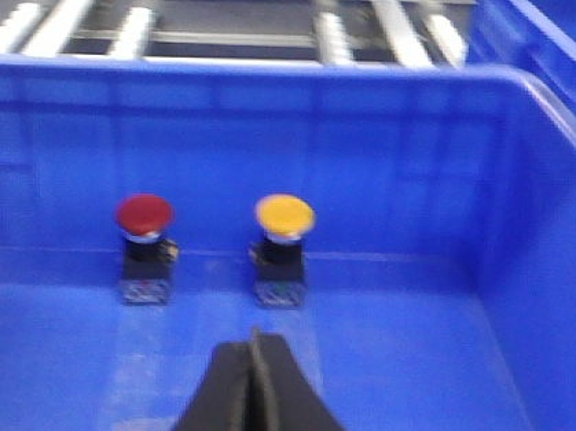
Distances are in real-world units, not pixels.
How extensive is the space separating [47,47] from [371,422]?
0.562 meters

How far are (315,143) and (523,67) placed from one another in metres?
0.190

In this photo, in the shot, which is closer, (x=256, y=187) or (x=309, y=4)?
(x=256, y=187)

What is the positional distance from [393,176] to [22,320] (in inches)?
10.37

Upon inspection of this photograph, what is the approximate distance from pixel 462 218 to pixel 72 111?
0.903 ft

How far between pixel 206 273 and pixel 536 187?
22.2 cm

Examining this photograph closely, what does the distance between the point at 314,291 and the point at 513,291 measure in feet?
0.417

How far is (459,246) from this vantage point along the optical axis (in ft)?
1.615

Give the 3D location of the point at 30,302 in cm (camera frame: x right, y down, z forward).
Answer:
(-17.3, 5.9, 44.6)

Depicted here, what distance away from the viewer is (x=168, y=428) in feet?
1.212

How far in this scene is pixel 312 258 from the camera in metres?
0.493

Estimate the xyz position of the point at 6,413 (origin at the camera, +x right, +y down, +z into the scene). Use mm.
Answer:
(-158, 111, 373)

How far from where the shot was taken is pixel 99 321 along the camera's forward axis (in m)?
0.434

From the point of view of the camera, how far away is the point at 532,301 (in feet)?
1.300

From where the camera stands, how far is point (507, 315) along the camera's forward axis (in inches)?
16.79

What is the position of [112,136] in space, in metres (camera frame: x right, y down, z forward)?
(-0.116, -0.052, 0.437)

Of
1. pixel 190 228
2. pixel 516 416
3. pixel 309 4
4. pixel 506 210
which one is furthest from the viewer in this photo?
pixel 309 4

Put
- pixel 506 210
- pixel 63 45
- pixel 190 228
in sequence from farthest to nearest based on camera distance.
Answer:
pixel 63 45 > pixel 190 228 > pixel 506 210

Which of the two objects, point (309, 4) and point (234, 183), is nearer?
point (234, 183)

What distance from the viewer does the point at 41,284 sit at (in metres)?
0.459

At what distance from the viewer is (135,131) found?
43.5cm

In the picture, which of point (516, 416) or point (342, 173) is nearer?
point (516, 416)

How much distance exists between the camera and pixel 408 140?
1.463 ft
